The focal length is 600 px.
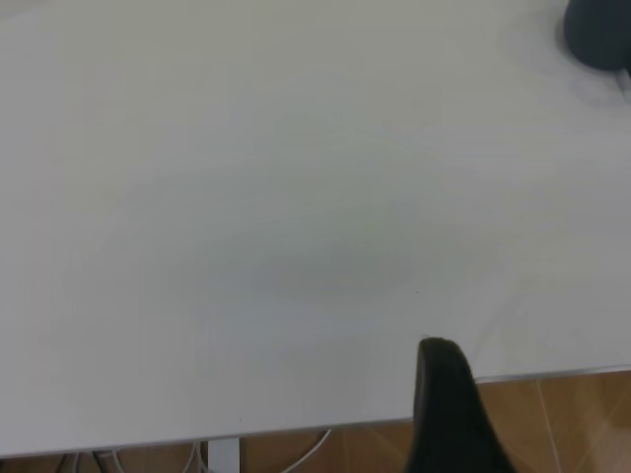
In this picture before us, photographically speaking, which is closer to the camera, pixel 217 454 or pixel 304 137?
pixel 304 137

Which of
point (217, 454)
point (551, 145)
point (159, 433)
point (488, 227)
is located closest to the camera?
point (159, 433)

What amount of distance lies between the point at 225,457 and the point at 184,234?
108.7 centimetres

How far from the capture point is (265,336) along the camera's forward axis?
1.587 ft

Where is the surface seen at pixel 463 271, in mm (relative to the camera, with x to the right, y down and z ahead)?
(118, 23, 504)

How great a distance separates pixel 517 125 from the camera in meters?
0.56

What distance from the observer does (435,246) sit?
0.51m

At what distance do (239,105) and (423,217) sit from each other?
0.21m

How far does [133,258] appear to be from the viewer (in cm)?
51.4

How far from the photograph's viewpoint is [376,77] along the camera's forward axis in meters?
0.59

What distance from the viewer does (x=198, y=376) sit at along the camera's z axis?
471 millimetres

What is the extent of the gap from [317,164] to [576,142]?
23.6cm

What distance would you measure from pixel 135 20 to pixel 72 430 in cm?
40.8

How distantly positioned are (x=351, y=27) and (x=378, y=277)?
0.28 metres

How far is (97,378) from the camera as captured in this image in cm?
47.2

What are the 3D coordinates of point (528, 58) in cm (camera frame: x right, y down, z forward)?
(20.2, -18.2, 59.6)

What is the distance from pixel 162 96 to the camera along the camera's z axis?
23.06 inches

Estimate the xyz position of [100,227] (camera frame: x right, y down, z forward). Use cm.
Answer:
(-19.3, -1.4, 52.8)

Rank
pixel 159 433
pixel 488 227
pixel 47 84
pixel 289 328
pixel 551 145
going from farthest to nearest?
pixel 47 84
pixel 551 145
pixel 488 227
pixel 289 328
pixel 159 433

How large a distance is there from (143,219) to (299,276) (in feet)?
0.48

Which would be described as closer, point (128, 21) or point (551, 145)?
point (551, 145)

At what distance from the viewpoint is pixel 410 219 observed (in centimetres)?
52.5

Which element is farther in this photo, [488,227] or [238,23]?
[238,23]
